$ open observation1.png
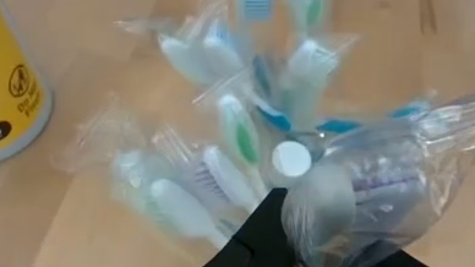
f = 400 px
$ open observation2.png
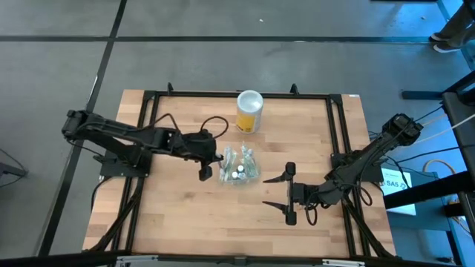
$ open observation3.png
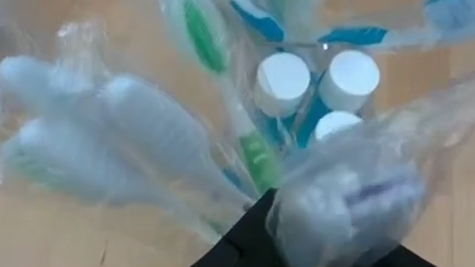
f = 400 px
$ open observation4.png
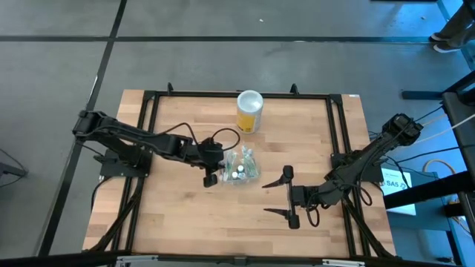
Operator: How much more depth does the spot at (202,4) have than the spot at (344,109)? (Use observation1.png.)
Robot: Depth difference is 57 mm.
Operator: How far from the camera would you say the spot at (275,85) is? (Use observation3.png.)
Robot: About 168 mm.
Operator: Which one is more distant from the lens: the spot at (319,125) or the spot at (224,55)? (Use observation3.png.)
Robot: the spot at (319,125)
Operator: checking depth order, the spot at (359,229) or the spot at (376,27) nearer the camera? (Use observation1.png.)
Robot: I'd say the spot at (359,229).
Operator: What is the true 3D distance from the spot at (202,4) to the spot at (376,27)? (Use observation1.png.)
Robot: It's about 189 mm.
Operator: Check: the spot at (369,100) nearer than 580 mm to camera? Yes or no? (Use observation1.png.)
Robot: yes
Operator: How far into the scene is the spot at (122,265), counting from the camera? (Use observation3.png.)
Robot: Depth: 229 mm.
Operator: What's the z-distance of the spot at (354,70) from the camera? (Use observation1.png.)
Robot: That's 390 mm.
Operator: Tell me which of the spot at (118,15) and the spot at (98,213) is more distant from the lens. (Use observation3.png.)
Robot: That would be the spot at (118,15).
